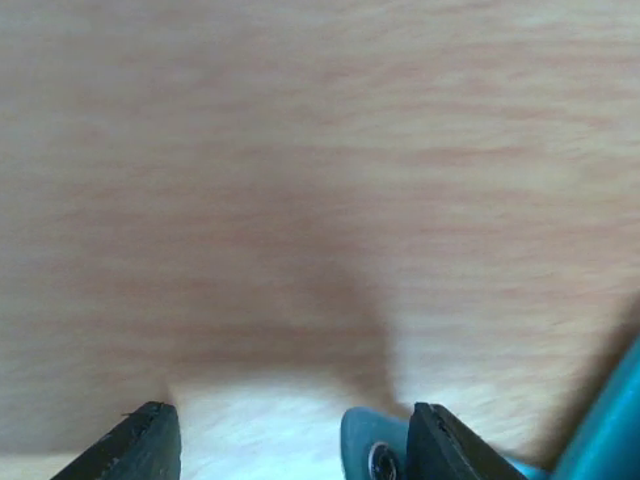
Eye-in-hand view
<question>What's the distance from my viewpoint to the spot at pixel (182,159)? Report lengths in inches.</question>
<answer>3.4 inches</answer>
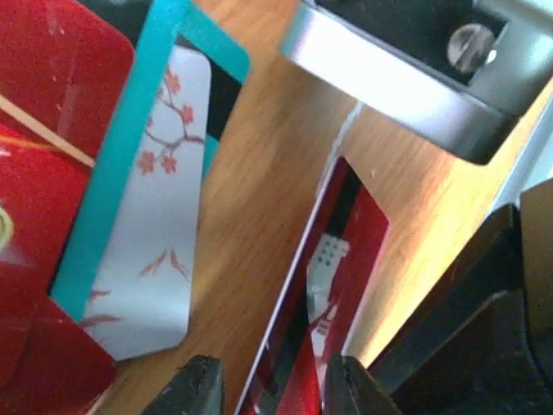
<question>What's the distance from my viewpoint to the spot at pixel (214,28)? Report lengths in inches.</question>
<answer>3.6 inches</answer>
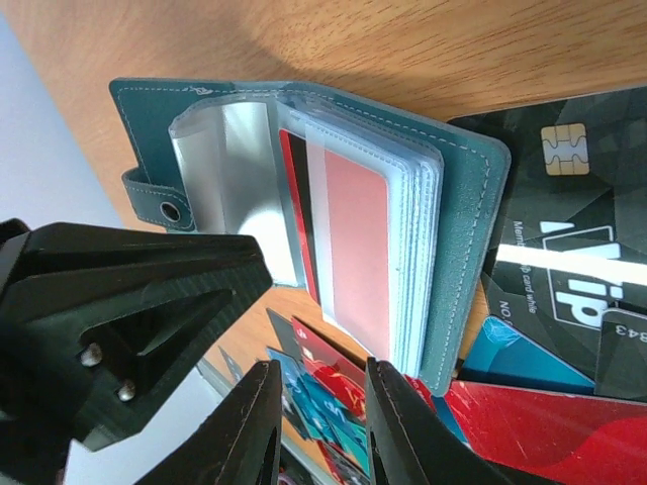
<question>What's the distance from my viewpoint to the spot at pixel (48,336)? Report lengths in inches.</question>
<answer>4.4 inches</answer>
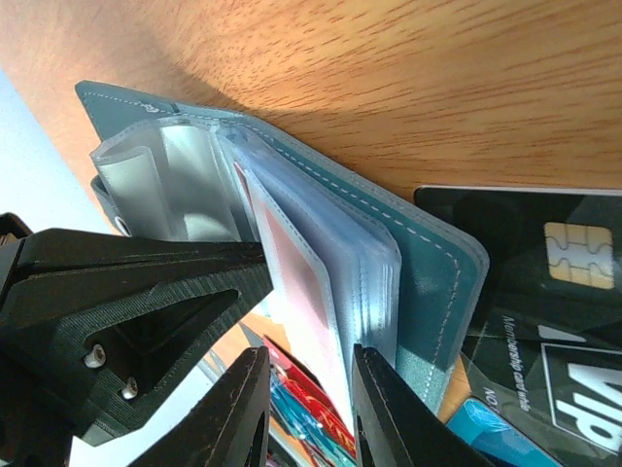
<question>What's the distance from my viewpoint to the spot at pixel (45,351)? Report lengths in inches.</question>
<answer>4.1 inches</answer>
